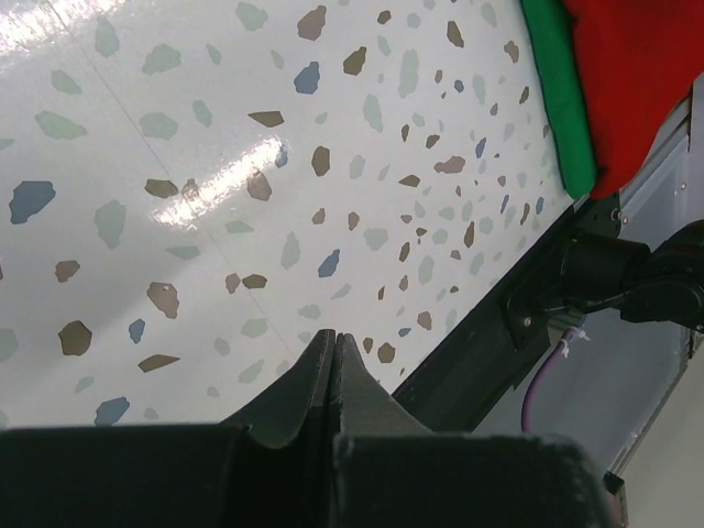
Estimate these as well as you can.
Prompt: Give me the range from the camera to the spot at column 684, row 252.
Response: 31.9 centimeters

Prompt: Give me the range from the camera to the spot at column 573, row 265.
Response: 38.9 centimeters

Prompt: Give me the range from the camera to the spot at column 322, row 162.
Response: 23.7 centimeters

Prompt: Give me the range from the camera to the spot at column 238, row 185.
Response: 21.2 centimeters

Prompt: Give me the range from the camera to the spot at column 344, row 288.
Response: 27.0 centimeters

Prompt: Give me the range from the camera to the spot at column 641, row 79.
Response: 32.5 centimeters

